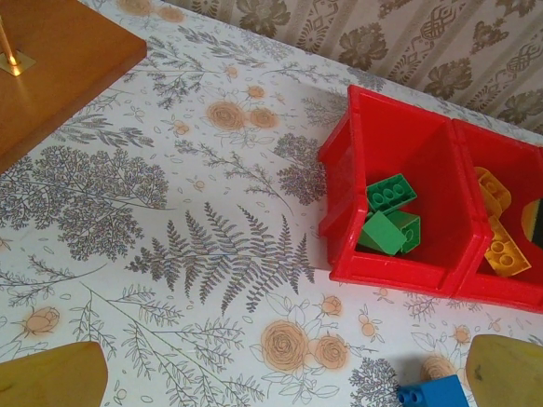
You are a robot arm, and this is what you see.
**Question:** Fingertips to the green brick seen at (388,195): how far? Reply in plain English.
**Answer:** Straight-line range from the fingertips to the green brick seen at (388,195): 31.1 cm.

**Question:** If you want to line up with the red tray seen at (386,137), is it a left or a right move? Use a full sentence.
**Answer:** With respect to the fingers, the red tray seen at (386,137) is located on the right.

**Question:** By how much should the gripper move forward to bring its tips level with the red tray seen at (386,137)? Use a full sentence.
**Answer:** Projected onto the approach axis, the distance from the fingertips to the red tray seen at (386,137) comes to 32.3 cm.

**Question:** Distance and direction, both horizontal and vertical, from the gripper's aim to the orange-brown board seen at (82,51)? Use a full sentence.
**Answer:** To aim the arm at the orange-brown board, jog it 18.9 cm left and 7.0 cm up.

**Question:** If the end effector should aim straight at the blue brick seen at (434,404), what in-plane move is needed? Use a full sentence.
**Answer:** To line the gripper up with the blue brick seen at (434,404), it should move 11.7 cm right and 17.2 cm down.

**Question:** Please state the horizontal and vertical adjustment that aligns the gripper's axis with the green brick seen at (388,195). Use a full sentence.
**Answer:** To line the gripper up with the green brick seen at (388,195) in its own frame, it should move 11.1 cm right and 6.5 cm down.

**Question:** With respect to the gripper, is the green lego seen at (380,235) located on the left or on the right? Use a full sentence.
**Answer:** The side of the gripper that the green lego seen at (380,235) is on is the right.

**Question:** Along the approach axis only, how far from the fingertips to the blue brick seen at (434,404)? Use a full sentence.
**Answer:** The blue brick seen at (434,404) lies ahead of the gripper tips, along the gripper axis, by 11.8 cm.

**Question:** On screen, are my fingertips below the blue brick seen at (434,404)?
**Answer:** No.

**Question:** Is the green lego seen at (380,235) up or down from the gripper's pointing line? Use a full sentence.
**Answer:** To aim directly at the green lego seen at (380,235), the end effector must shift, in its own frame, down.

